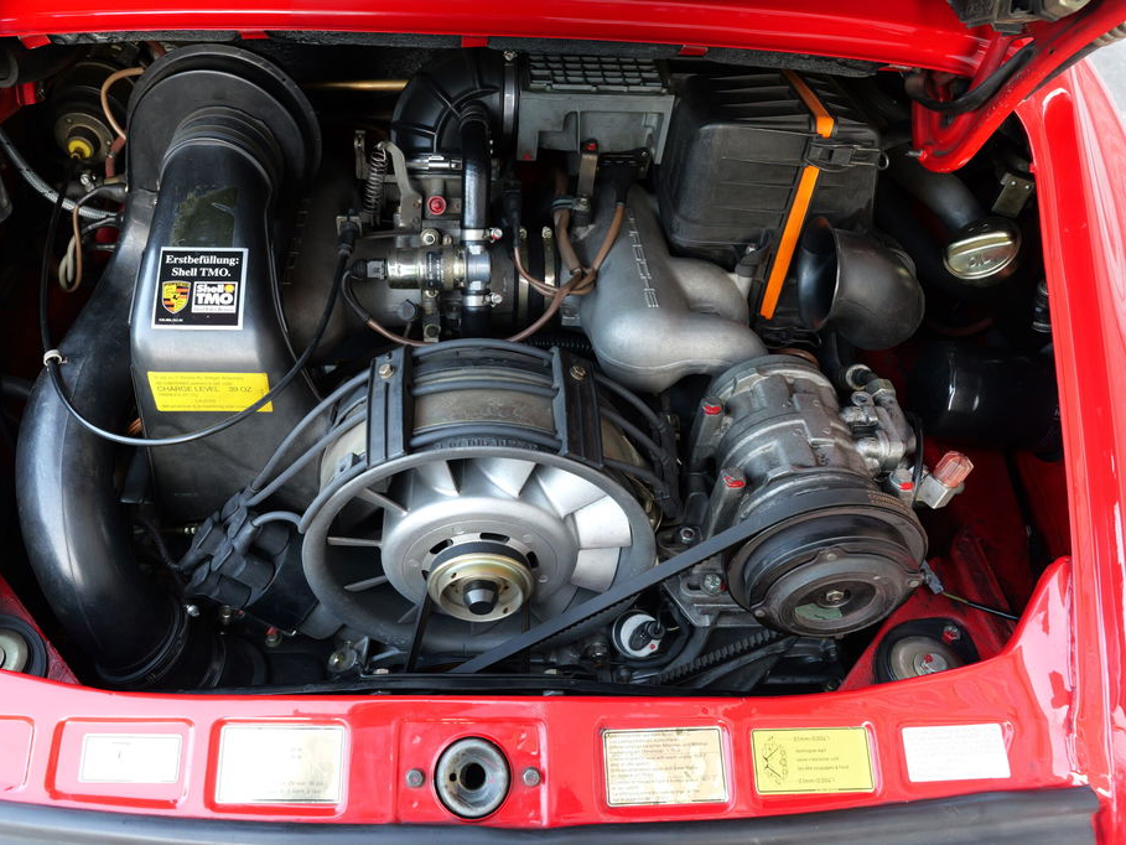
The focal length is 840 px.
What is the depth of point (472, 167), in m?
0.74
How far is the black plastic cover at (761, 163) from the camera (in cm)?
82.7
